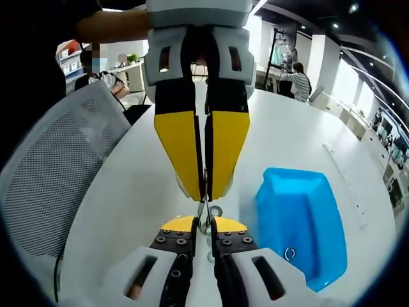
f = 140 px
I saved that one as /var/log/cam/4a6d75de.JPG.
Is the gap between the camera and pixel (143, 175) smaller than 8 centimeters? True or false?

False

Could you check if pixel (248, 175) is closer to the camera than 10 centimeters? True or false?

False

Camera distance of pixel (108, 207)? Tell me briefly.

Estimated at 15.3 centimeters.

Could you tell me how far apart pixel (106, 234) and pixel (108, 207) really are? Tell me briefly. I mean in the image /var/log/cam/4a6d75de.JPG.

Looks like 4.2 centimeters.

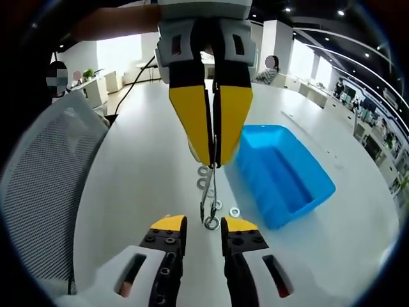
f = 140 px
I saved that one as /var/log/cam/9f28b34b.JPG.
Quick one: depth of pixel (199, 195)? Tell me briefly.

That's 18.1 centimeters.

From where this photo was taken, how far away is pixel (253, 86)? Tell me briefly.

It's 68.4 centimeters away.

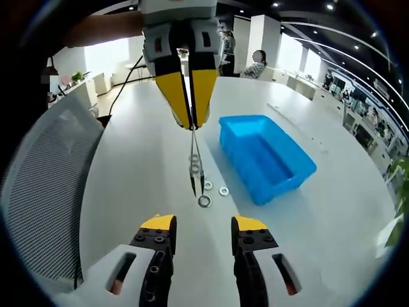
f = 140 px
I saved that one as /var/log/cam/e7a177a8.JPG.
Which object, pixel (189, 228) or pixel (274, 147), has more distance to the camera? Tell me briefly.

Pixel (274, 147) sits farther back.

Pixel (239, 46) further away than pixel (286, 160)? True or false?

True

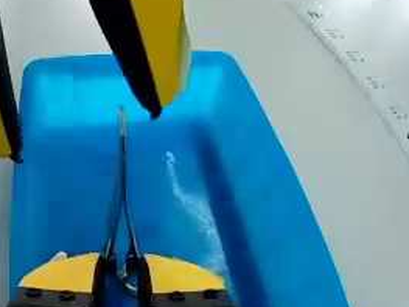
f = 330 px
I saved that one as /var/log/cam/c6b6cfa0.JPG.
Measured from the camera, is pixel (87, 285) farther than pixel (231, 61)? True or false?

False

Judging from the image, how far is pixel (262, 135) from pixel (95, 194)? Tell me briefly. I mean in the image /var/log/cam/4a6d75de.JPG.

My estimate is 37.2 centimeters.

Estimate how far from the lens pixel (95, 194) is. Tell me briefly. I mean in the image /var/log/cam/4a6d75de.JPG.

Approximately 16.3 centimeters.

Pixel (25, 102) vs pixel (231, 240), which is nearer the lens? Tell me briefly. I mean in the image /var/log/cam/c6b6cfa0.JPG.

Pixel (25, 102) is closest.

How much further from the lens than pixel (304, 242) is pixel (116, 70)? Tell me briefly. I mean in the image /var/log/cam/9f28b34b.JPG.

262.4 centimeters more distance.

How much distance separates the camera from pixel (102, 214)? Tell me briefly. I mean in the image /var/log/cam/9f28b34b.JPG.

I'd say 13.8 centimeters.

